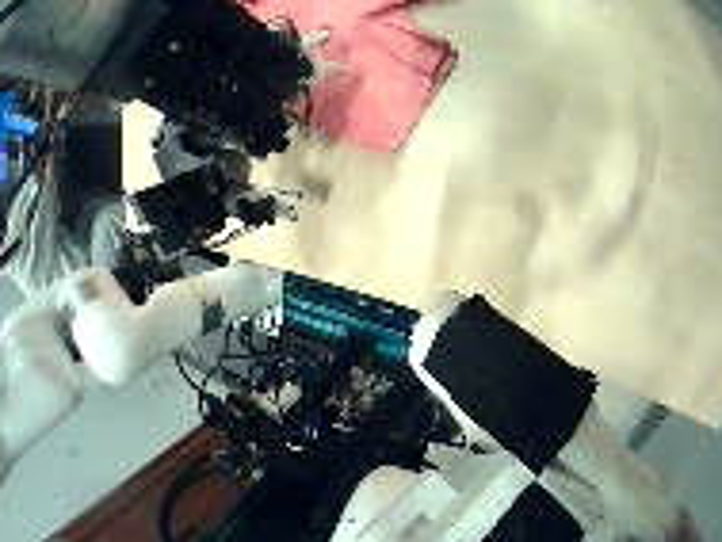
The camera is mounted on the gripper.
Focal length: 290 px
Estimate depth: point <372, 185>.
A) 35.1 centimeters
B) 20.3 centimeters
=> A
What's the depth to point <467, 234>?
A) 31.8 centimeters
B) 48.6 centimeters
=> A
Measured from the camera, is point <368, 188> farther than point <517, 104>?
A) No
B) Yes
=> B
